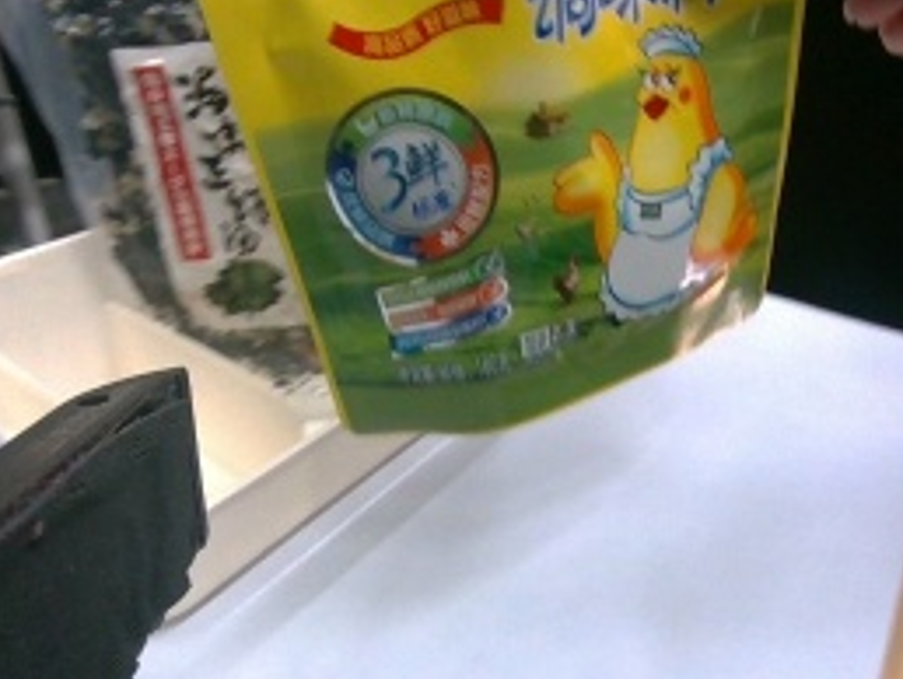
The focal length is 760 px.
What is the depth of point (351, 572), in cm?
30.3
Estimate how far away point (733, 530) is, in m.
0.340
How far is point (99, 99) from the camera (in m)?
0.299
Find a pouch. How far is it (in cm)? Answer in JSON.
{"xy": [498, 180], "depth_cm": 20.6}
